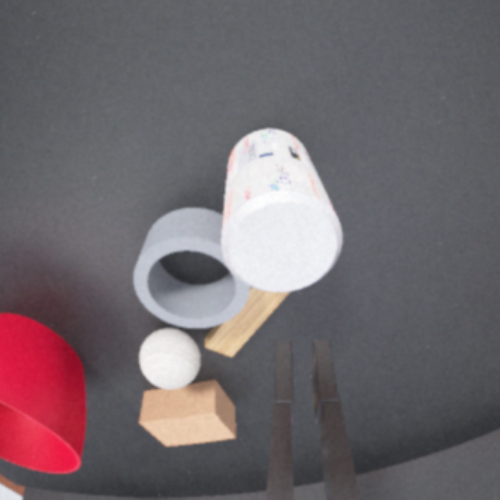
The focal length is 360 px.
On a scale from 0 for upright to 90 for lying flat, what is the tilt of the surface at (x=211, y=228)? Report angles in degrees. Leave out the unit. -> 0
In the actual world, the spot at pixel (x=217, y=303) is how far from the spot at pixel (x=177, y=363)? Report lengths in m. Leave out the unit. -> 0.080
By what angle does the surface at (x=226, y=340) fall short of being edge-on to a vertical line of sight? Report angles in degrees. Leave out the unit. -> 90
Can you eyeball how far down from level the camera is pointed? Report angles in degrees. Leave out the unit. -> 55
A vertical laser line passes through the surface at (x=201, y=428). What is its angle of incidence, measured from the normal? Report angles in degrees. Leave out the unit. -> 0
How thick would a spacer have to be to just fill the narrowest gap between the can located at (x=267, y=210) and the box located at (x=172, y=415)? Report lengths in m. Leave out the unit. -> 0.262
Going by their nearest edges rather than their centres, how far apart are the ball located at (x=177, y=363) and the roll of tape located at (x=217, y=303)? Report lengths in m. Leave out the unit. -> 0.038
